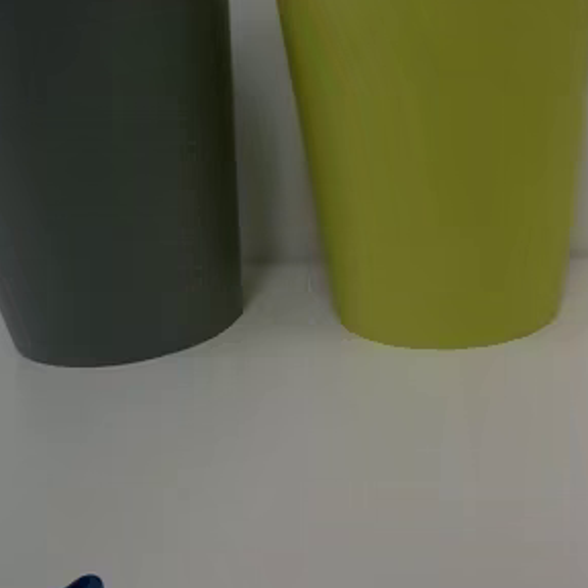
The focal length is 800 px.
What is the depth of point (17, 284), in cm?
48.0
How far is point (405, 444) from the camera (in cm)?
40.0
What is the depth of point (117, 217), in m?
0.457
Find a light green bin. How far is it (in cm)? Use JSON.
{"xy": [442, 123], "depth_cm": 43.2}
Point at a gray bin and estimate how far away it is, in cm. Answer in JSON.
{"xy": [90, 156], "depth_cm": 43.6}
